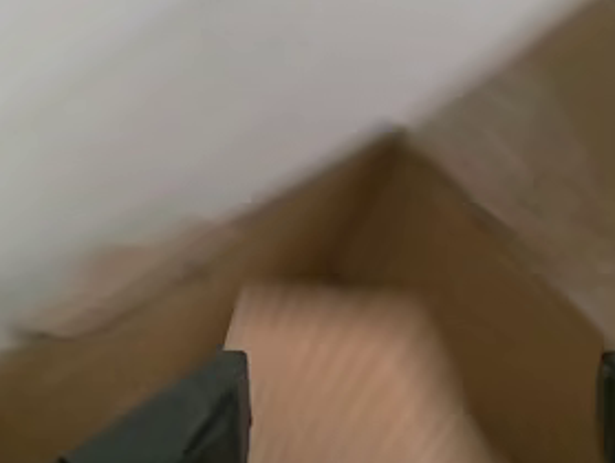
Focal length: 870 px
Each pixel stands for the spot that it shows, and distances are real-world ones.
Tell me how far it is between point x=353, y=122 and point x=162, y=14. A rough figure will do. Best guess: 12 cm.
Checking: how far is point x=9, y=276 from point x=40, y=113? A rough figure will do. About 9 cm, straight-line.
Report the point-to-point distance between point x=221, y=144 and point x=7, y=386. A rough figure will do. I get 21 cm.
Give me the depth of point x=29, y=51. A rough figure will do. Close to 42 cm.
What's the distance from my viewpoint to point x=40, y=113? A rough figure will do. The camera is 40 cm from point x=40, y=113.
Determine whether point x=9, y=276 is located at a distance greater than 30 cm from the camera. Yes.
distance camera point x=221, y=144
A rough figure will do. Point x=221, y=144 sits about 42 cm away.
Can you tell how far point x=353, y=122 is from the camera? A rough figure will do. 45 cm or so.
